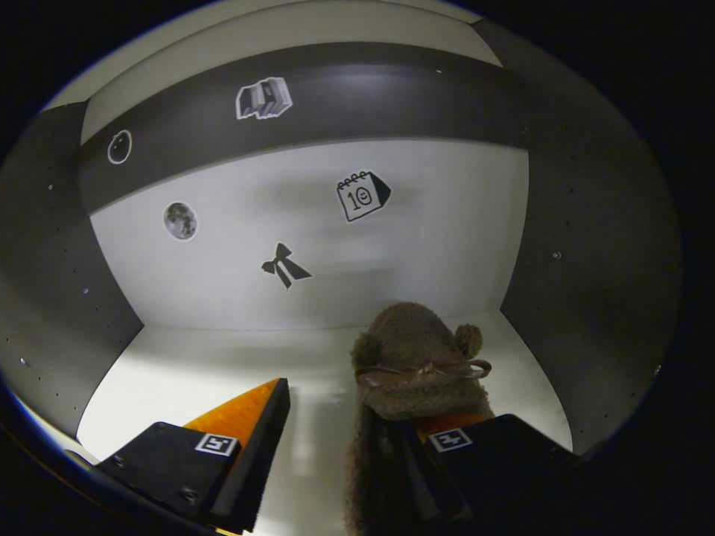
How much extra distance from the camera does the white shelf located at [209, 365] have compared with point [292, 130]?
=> roughly 1.8 in
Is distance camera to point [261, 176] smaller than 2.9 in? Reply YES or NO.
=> NO
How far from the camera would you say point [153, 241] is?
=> roughly 7.1 in
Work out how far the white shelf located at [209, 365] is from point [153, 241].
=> roughly 6.4 in
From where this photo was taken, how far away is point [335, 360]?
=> roughly 8.4 in
